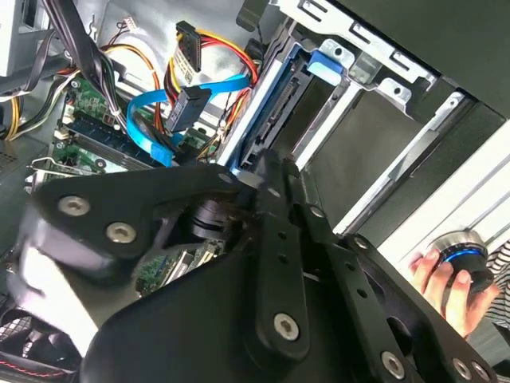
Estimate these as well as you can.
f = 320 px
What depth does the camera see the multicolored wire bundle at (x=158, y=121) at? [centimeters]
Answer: 27.5
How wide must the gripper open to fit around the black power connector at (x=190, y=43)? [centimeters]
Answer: 1.2
